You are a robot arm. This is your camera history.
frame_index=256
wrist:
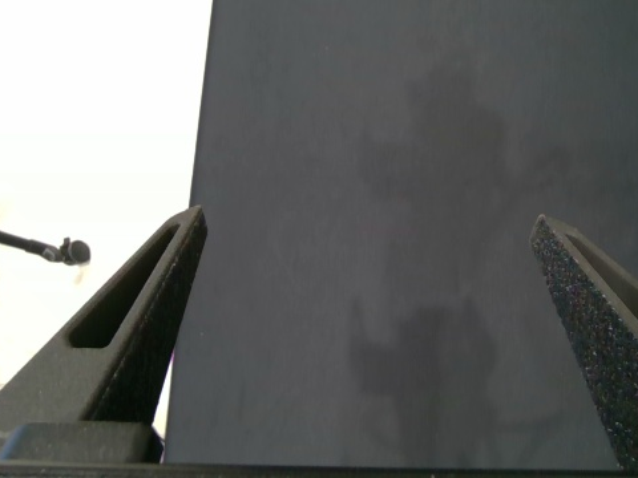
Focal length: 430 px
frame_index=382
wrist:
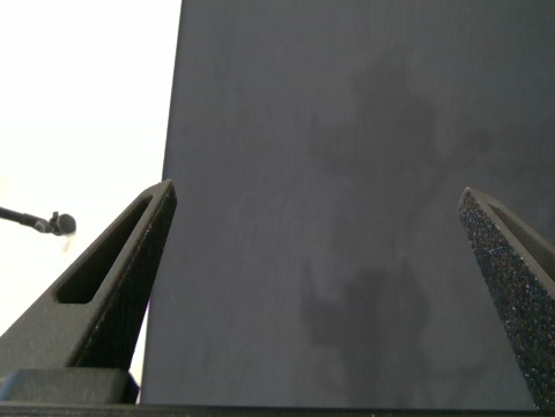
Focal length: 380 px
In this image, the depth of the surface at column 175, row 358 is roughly 44 cm.
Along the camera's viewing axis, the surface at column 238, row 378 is 42 cm out.
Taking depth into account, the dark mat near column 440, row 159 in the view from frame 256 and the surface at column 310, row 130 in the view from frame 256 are 14 cm apart.
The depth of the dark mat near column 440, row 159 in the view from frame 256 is 41 cm.
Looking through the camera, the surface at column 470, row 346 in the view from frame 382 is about 36 cm away.
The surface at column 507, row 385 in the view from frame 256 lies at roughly 37 cm from the camera.
